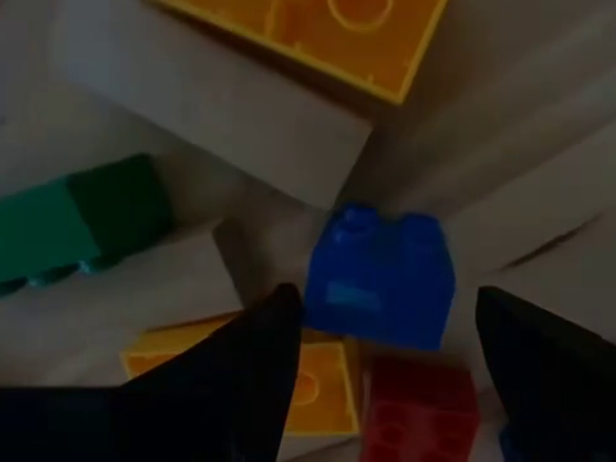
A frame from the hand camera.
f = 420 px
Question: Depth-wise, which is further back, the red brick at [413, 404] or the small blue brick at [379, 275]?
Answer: red brick

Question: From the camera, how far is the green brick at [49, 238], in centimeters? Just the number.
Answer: 9.5

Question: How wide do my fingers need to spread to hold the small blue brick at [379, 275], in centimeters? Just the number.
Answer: 3.2

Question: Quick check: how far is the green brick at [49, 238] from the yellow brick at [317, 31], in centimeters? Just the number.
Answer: 7.7

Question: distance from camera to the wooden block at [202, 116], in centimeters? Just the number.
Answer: 9.8

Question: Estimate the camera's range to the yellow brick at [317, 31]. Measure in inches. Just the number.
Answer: 3.3

